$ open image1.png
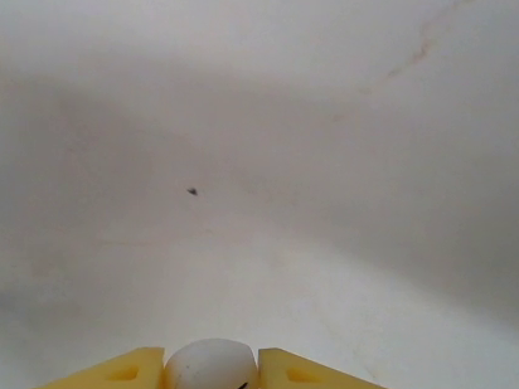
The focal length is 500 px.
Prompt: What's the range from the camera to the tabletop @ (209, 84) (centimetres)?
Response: 18.2 cm.

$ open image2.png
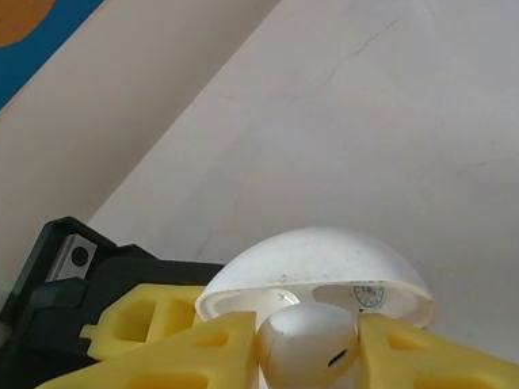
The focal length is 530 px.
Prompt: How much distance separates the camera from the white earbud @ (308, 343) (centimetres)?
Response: 8.3 cm.

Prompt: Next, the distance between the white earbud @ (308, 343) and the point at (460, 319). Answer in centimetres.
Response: 21.9 cm.

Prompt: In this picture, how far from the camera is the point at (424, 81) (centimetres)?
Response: 38.9 cm.

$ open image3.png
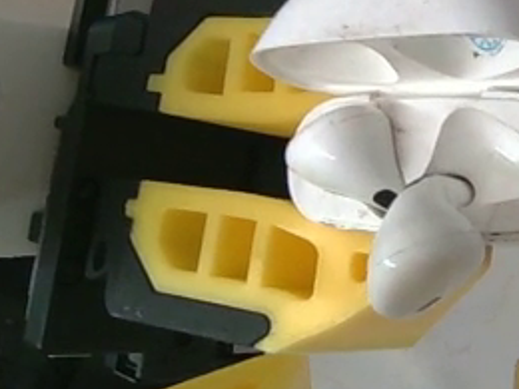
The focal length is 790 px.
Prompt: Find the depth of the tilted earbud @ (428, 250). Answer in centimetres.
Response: 9.8 cm.

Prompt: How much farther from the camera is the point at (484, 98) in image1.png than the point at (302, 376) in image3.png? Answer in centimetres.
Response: 5.7 cm.

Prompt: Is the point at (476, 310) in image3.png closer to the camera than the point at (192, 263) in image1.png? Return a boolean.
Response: False

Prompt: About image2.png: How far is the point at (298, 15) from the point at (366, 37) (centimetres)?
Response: 12.9 cm.

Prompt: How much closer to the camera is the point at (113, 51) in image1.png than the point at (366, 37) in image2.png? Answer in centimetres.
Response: 26.5 cm.

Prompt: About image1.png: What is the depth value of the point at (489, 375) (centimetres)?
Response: 13.9 cm.

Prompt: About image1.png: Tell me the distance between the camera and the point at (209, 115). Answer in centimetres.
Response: 18.1 cm.

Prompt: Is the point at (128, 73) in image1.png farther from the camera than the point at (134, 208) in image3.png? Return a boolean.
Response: True

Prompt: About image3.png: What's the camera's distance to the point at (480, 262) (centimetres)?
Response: 10.2 cm.

